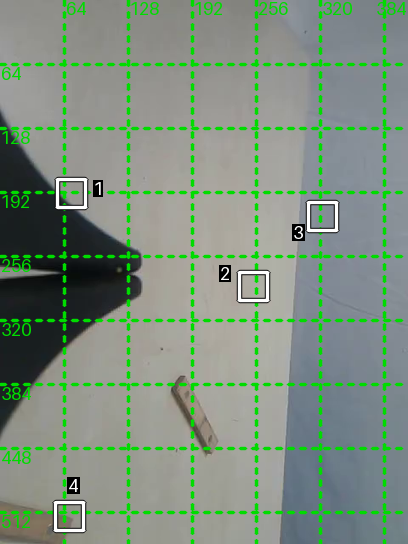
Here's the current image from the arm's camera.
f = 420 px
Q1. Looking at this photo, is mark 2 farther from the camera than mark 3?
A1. no

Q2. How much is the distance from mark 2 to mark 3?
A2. 247 mm

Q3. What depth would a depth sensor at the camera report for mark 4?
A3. 297 mm

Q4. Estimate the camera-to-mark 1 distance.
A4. 298 mm

